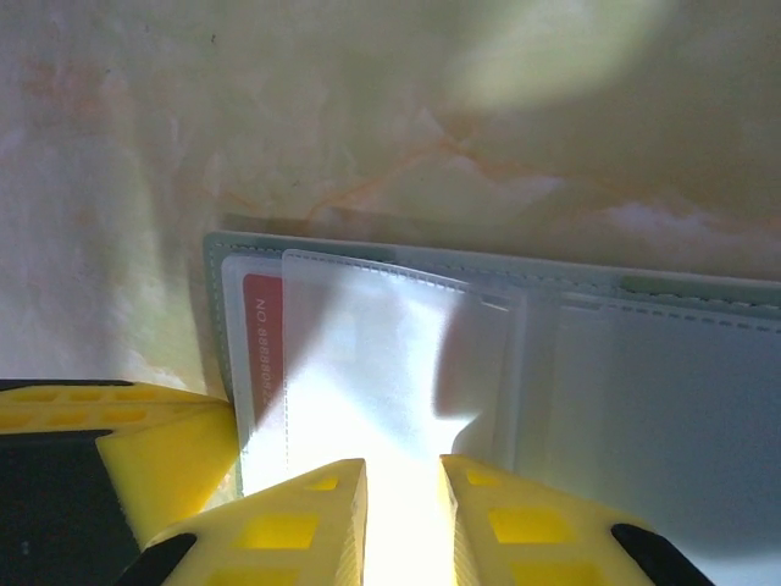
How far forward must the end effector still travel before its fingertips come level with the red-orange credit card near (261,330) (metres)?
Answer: 0.039 metres
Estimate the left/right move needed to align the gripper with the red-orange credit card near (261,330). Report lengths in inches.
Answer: 1.4 inches to the left
